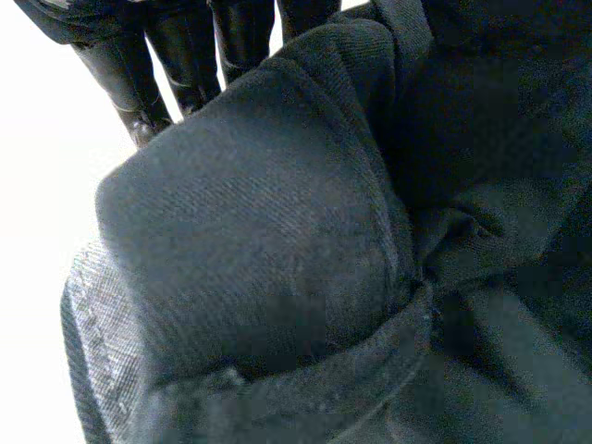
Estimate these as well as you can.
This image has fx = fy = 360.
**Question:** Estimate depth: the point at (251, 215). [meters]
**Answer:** 0.068

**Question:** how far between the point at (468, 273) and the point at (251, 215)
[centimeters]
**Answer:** 4.6

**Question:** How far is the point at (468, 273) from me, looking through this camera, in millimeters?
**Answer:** 74

